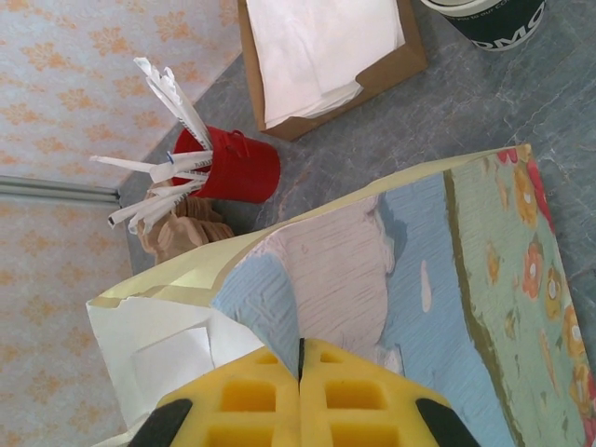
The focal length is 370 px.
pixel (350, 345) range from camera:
10.7 cm
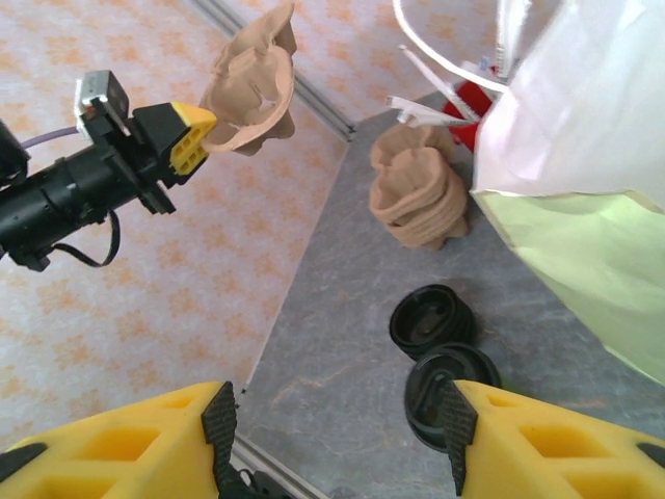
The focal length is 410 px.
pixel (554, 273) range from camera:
22.3 cm
